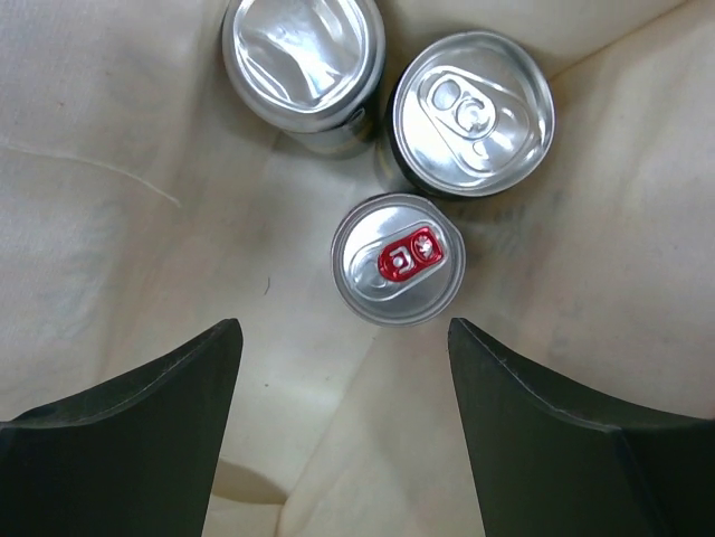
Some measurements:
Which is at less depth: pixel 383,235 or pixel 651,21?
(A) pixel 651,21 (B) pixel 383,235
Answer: A
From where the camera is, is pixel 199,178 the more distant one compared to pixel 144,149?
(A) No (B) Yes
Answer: B
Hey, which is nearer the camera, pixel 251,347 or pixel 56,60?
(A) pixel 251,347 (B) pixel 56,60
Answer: B
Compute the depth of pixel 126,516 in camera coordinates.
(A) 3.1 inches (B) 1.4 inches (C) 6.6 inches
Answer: A
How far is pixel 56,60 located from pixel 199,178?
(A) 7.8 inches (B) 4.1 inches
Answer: B
